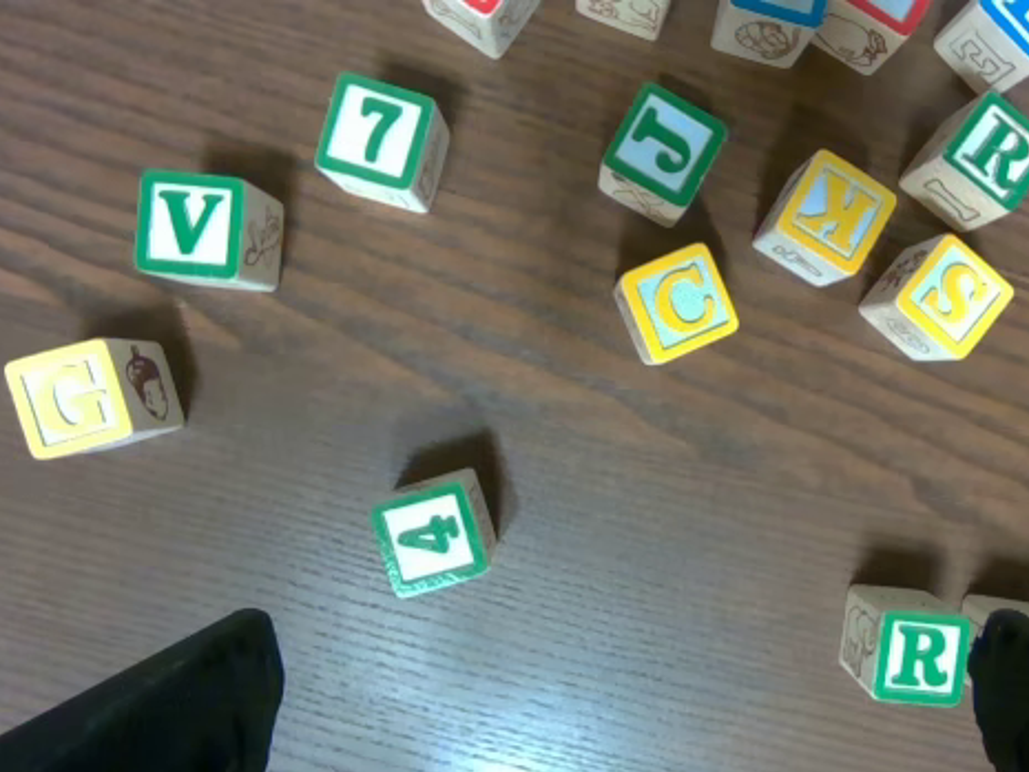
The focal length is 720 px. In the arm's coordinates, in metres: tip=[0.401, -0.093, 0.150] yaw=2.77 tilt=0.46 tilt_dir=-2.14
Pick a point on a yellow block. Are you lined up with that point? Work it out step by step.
Yellow block: pixel (671, 295)
Going straight down, the gripper lands at: (572, 493)
Gap right in the picture ≈ 0.028 m
Gap up in the picture ≈ 0.065 m
Picture right, in the arm's axes = (cos(yaw), sin(yaw)) = (cos(2.77), sin(2.77)) = (-0.932, 0.363)
Picture up, in the arm's axes = (-sin(yaw), cos(yaw)) = (-0.363, -0.932)
Move = gap right * picture right + gap up * picture up = 0.028 * (-0.932, 0.363) + 0.065 * (-0.363, -0.932) = (-0.050, -0.050) m
Target = tip + move = (0.401, -0.093) + (-0.050, -0.050) = (0.351, -0.143) m
Length of the move = sqrt((-0.050)^2 + (-0.050)^2) = 0.071 m
Lined up (within 0.02 m)? 0.071 >= 0.02, so no
